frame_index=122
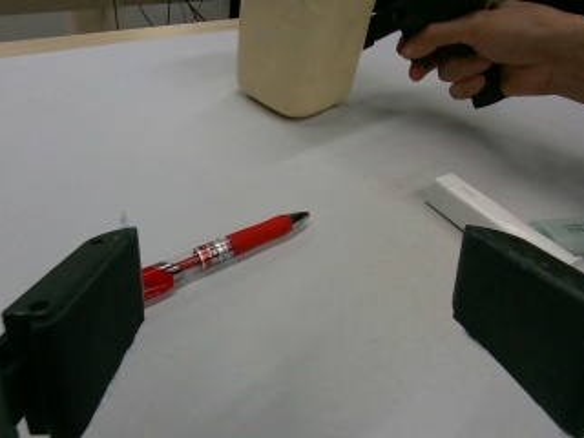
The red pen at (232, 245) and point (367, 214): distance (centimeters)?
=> approx. 9.6 centimeters
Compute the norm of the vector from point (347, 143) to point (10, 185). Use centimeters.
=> approx. 23.5 centimeters
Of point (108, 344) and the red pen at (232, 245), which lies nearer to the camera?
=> point (108, 344)
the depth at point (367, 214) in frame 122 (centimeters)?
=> approx. 25.7 centimeters
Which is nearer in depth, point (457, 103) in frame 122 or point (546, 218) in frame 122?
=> point (546, 218) in frame 122
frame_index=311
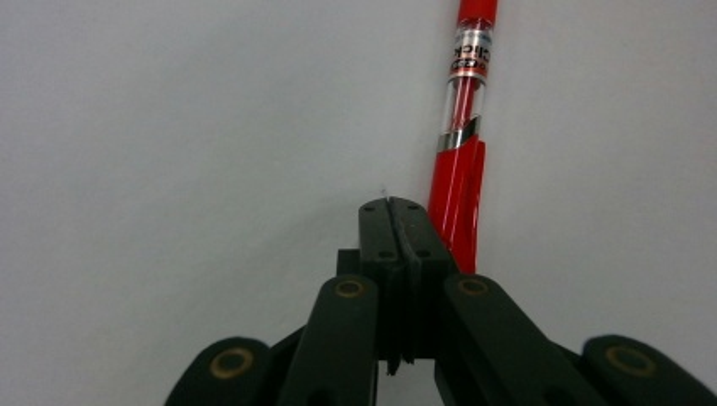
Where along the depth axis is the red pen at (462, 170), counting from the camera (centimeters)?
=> approx. 10.6 centimeters
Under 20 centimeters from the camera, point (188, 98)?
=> yes
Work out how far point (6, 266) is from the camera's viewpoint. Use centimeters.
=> approx. 11.5 centimeters
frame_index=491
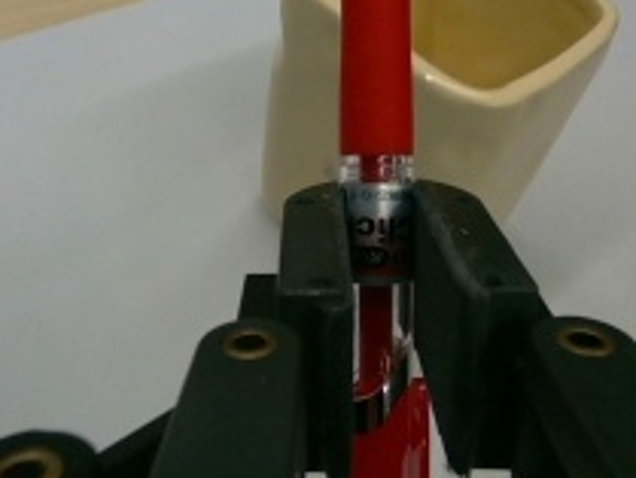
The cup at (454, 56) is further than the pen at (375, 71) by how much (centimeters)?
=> approx. 16.6 centimeters
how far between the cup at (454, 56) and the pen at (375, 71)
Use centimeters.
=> approx. 17.9 centimeters
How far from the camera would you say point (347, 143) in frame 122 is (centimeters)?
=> approx. 32.0 centimeters
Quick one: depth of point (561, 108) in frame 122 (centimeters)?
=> approx. 45.0 centimeters
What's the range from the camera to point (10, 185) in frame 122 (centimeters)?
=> approx. 22.0 centimeters
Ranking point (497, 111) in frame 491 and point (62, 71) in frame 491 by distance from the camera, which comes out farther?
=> point (62, 71) in frame 491
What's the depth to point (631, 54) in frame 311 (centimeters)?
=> approx. 12.0 centimeters
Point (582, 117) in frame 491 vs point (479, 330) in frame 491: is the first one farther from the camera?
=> yes
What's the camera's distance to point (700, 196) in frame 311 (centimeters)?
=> approx. 11.2 centimeters
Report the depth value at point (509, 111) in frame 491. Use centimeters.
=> approx. 16.5 centimeters
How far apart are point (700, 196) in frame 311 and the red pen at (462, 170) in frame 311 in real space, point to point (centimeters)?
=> approx. 7.6 centimeters
